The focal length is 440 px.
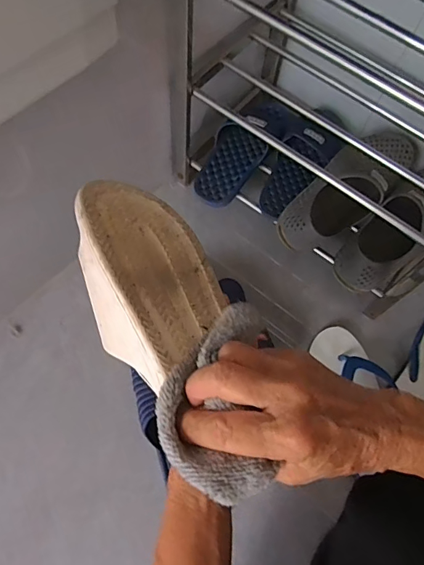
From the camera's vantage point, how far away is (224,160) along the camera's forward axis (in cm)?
70.0

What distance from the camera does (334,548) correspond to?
1.050 ft

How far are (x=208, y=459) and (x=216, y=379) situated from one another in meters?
0.045

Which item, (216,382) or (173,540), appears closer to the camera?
(216,382)

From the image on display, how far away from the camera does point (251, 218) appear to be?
721 millimetres

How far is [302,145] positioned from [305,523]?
0.546m

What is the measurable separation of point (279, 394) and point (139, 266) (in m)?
0.148

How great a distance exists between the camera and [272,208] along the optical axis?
66.7 cm

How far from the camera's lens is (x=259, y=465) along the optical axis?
0.818 feet

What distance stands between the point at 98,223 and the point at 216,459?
190 mm

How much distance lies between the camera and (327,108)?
0.770m

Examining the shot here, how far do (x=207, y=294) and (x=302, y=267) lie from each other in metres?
0.367

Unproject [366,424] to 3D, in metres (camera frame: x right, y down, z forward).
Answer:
(0.092, 0.084, 0.263)

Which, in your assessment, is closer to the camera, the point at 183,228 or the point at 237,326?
the point at 237,326

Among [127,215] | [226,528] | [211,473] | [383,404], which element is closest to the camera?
[211,473]

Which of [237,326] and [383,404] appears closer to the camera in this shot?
[383,404]

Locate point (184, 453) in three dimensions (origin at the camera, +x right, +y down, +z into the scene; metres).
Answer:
(-0.016, 0.100, 0.258)

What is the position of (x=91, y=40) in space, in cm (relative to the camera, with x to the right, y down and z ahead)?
(-11.1, -22.3, 40.2)

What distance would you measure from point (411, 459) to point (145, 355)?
0.181 m

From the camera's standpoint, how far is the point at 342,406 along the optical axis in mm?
259

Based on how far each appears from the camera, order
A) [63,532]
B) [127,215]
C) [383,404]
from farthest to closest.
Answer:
[63,532] → [127,215] → [383,404]

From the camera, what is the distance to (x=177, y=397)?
0.922ft

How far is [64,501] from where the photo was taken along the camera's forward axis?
0.562 metres
